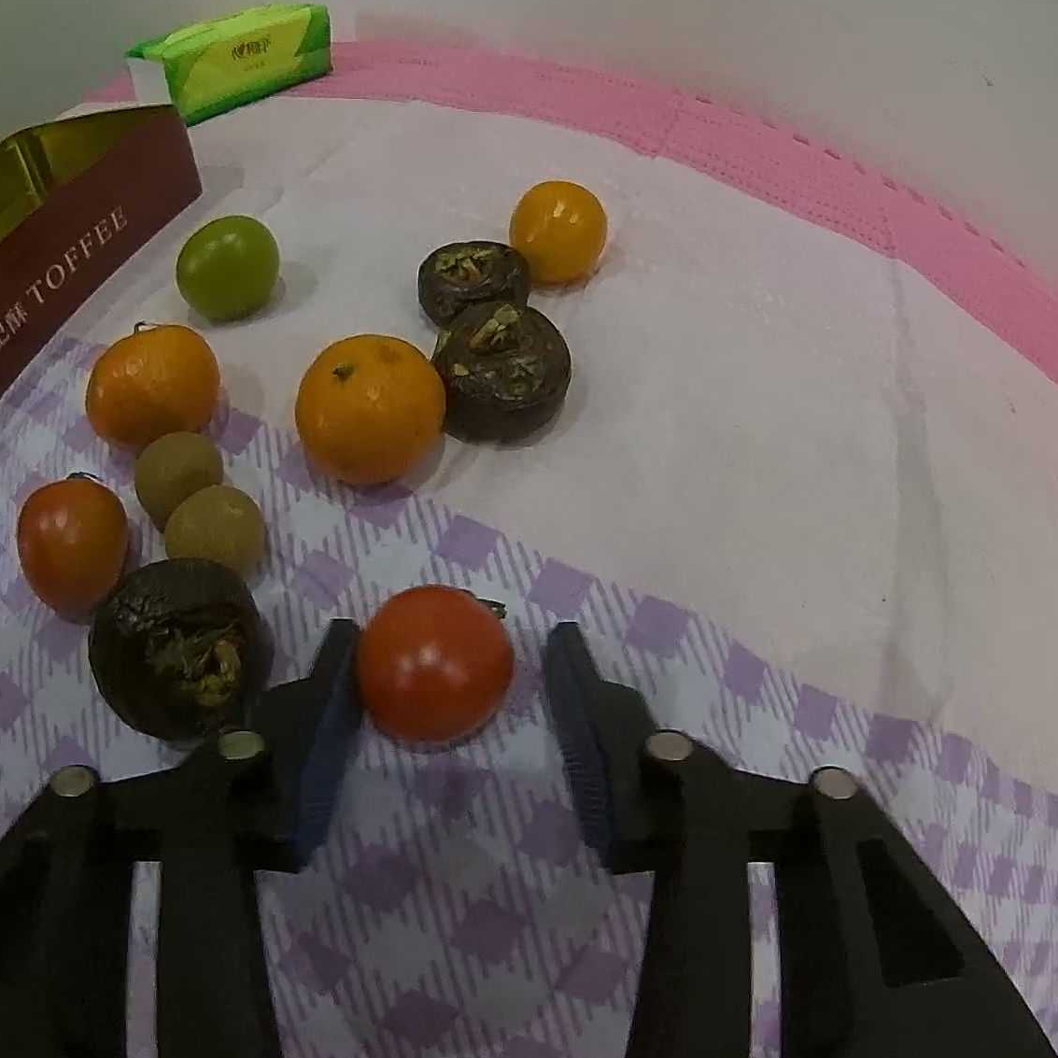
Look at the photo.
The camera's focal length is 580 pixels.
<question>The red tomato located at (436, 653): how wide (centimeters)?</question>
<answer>about 3.0 centimeters</answer>
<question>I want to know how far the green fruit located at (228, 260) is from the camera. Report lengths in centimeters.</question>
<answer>about 17.0 centimeters</answer>
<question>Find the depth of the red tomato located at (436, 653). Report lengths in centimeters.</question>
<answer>about 10.3 centimeters</answer>
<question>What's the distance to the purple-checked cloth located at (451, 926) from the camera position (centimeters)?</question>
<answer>about 9.5 centimeters</answer>
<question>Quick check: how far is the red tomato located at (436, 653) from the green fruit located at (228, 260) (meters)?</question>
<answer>about 0.144 meters</answer>
